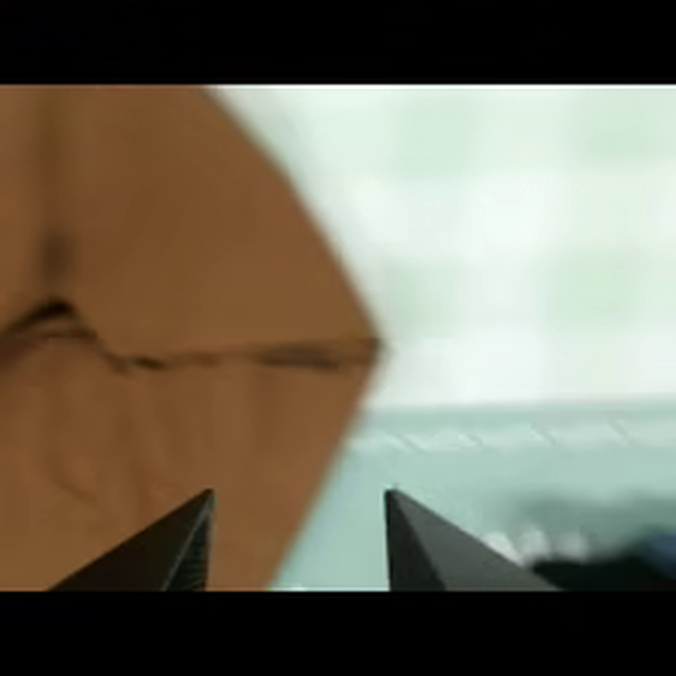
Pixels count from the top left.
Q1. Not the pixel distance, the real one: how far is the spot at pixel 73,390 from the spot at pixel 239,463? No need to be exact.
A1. ~10 centimeters

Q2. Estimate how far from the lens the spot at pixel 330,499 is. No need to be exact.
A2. ~38 centimeters

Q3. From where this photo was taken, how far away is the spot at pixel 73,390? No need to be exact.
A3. ~38 centimeters

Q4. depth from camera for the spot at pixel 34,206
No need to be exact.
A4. ~36 centimeters

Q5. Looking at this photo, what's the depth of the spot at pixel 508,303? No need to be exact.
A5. ~34 centimeters

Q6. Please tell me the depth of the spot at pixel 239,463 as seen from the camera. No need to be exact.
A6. ~37 centimeters

